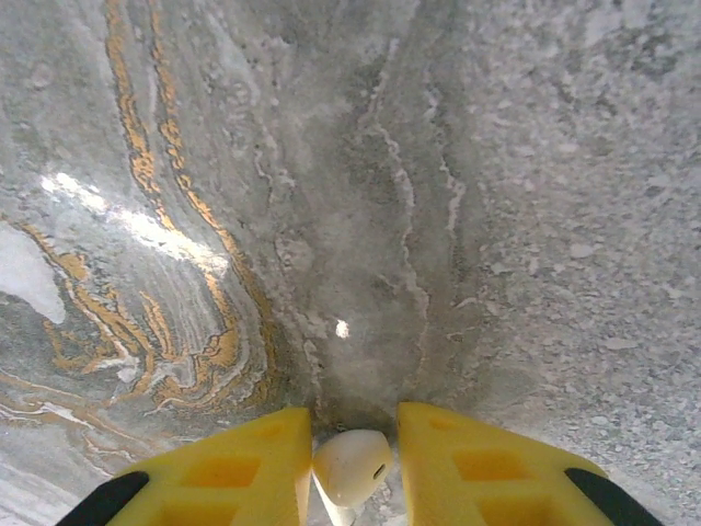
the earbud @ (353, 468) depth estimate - 3.5 in
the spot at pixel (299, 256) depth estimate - 2.9 in
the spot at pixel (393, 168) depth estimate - 2.6 in
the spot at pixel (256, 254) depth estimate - 2.9 in
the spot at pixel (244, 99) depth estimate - 2.5 in
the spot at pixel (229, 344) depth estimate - 3.3 in
